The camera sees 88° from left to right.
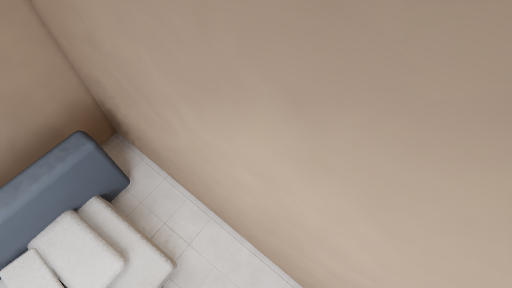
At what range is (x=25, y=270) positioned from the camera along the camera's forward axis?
1.680m

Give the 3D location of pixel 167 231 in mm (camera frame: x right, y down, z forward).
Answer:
(-805, 796, 2419)

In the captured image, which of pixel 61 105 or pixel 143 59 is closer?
pixel 143 59

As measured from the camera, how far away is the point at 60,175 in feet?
5.258

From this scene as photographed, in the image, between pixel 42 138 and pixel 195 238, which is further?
pixel 195 238

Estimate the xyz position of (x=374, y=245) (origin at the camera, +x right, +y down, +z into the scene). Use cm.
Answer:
(40.0, 34.3, 89.8)

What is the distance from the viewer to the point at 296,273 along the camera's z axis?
2.128 meters

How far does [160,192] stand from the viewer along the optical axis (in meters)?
2.547

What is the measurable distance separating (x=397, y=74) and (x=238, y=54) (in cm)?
35.1

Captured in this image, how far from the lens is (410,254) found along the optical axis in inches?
31.16

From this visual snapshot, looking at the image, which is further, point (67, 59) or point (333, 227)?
point (67, 59)

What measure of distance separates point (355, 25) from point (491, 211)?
1.405 ft

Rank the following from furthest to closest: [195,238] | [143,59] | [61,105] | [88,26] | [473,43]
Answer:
[195,238]
[61,105]
[88,26]
[143,59]
[473,43]

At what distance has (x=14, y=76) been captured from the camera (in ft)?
5.011

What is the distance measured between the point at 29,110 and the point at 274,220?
173.3 cm

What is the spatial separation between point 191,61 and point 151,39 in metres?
0.175

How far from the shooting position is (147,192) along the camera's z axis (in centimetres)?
252.6

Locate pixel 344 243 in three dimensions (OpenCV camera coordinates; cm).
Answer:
(35.0, 39.3, 105.1)

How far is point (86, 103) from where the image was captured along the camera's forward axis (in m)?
2.114

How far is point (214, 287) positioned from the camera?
90.75 inches

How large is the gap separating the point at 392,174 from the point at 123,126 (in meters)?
2.211

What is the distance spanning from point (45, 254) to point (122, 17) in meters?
1.739

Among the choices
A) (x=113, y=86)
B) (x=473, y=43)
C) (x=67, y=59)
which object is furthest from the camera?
(x=67, y=59)
